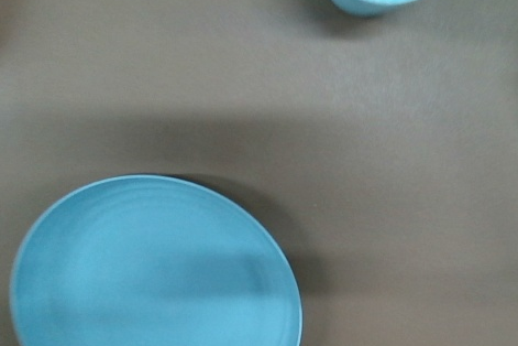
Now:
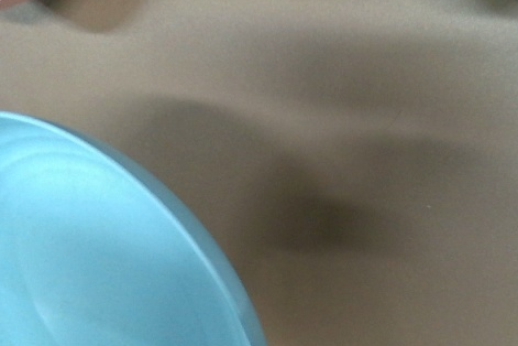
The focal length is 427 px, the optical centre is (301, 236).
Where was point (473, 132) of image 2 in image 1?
[338, 134]
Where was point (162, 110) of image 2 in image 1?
[36, 154]
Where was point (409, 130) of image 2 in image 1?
[285, 140]
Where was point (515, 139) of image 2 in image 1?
[371, 135]
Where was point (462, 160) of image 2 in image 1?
[334, 159]
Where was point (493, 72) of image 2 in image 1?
[343, 82]
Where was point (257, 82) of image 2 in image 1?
[137, 114]
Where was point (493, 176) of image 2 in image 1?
[361, 169]
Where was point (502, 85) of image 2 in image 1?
[352, 92]
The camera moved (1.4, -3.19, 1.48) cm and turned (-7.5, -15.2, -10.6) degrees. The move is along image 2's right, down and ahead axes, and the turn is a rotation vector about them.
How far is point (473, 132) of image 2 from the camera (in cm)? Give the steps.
Match in image 1: (338, 134)
Lens distortion: small
Without the rotation = (338, 134) rotated by (7.5, 15.2, 10.6) degrees = (488, 84)
Shift in y = 84 - 132 = -48 px
Pixels from centre = 84 - 236 = -152 px
Depth = (focal length × move down - pixels from centre × move ahead) / shift = (427 × (-3.19) - (-152) × 1.48) / (-48) = (-1362.13 - (-224.96)) / (-48) = -1137.17 / (-48) = 23.7 cm
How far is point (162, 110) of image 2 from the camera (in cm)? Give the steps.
Match in image 1: (36, 154)
Lens distortion: small
Without the rotation = (36, 154) rotated by (7.5, 15.2, 10.6) degrees = (188, 72)
Shift in y = 72 - 110 = -38 px
Pixels from centre = 72 - 236 = -164 px
Depth = (focal length × move down - pixels from centre × move ahead) / shift = (427 × (-3.19) - (-164) × 1.48) / (-38) = (-1362.13 - (-242.72)) / (-38) = -1119.41 / (-38) = 29.5 cm
